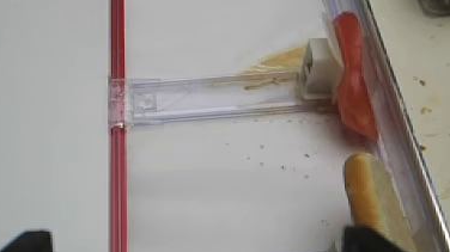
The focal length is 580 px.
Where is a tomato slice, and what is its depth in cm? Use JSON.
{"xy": [353, 102], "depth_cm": 35.5}
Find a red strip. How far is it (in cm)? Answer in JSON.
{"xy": [119, 240], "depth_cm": 35.2}
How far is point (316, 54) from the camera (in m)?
0.37
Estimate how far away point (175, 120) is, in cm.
39.9
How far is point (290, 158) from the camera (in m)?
0.38
